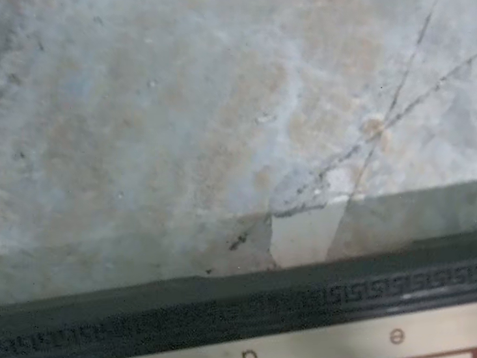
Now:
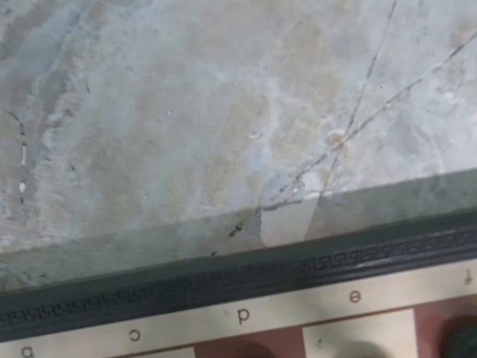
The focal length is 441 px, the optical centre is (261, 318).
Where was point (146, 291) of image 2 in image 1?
[120, 325]
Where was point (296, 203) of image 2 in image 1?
[318, 208]
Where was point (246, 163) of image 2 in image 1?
[254, 154]
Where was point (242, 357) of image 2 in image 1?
out of view
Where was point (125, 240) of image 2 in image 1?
[94, 252]
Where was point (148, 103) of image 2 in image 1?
[124, 69]
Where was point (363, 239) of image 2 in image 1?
[410, 262]
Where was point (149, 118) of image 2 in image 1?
[126, 90]
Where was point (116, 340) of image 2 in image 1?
out of view
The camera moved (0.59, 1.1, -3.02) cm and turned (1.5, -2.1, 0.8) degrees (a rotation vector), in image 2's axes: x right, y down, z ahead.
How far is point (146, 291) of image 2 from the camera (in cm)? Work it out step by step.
In image 1: (120, 325)
Lens distortion: small
Without the rotation = (120, 325) rotated by (-1.5, 2.1, -0.8) degrees = (138, 338)
Parallax in y = 338 − 291 = 47 px
Pixels from centre = 338 − 318 = 20 px
Depth = (focal length × move down − pixels from centre × move ahead) ÷ parallax = (441 × 1.1 − 20 × (-3.02)) ÷ 47 = (485.1 − (-60.4)) ÷ 47 = 545.5 ÷ 47 = 11.6 cm
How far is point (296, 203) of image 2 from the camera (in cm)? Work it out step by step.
In image 1: (318, 208)
Lens distortion: small, but non-square pixels can throw off triangulation
Depth ≈ 13.1 cm
